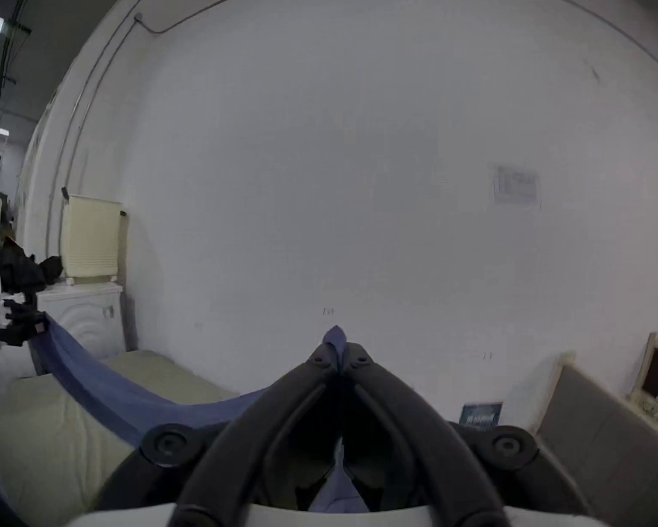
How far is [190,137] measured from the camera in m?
1.031

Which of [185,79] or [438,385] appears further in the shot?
[185,79]

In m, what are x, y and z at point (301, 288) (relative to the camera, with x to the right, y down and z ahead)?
(-0.100, 0.091, 0.895)

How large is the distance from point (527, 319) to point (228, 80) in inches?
68.96

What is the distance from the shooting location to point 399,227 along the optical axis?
799mm

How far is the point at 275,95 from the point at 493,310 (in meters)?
1.254

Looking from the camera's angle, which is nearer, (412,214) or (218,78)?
(412,214)

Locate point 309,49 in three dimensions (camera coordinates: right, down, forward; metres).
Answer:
(-0.113, -1.012, 0.851)

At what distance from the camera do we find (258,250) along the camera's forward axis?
93.5cm

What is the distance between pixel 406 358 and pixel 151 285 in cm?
133.9

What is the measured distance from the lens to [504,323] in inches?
27.93

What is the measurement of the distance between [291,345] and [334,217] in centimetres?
51.7

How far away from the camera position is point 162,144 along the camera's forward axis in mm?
1098

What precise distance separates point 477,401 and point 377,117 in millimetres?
1174

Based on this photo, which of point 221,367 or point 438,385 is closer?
point 438,385

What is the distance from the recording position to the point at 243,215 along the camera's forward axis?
37.35 inches

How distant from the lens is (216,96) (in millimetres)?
985

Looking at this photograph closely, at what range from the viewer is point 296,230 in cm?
89.2

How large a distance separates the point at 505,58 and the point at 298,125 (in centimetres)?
102.6

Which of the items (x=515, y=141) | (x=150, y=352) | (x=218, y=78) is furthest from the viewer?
(x=150, y=352)

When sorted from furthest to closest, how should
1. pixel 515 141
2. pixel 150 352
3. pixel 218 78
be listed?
pixel 150 352 → pixel 218 78 → pixel 515 141

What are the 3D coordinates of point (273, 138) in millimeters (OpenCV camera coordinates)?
(-237, -513, 904)

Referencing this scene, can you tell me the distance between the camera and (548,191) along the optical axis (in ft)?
2.091
